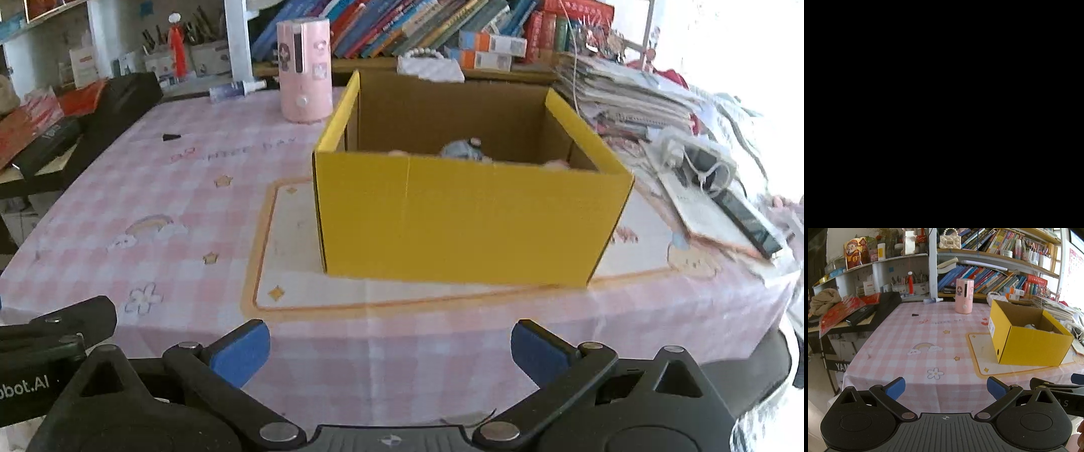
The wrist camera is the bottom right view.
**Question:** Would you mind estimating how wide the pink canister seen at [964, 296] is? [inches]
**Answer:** approximately 3.3in

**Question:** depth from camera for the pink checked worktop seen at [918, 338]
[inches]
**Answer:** approximately 17.2in

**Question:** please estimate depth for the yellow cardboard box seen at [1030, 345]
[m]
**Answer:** approximately 0.286m

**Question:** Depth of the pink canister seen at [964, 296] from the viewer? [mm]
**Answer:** approximately 561mm

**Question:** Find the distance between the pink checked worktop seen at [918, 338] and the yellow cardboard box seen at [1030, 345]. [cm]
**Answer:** approximately 35.2cm

